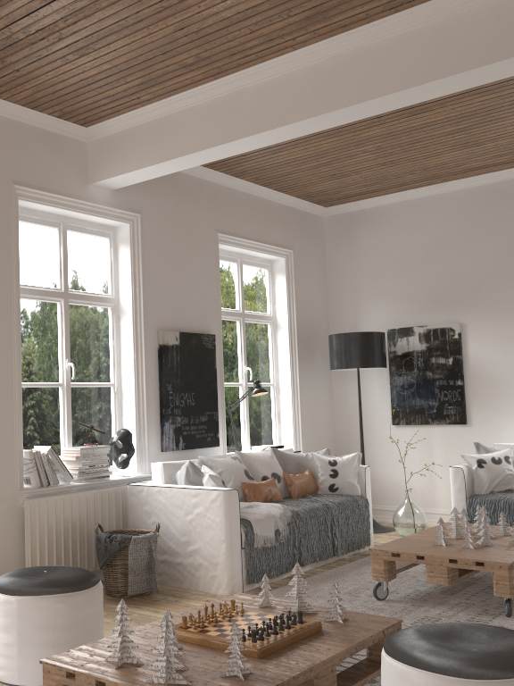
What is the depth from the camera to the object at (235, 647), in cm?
252.4
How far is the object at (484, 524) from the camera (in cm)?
480.0
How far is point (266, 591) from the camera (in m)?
3.33
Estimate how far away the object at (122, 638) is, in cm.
268.3
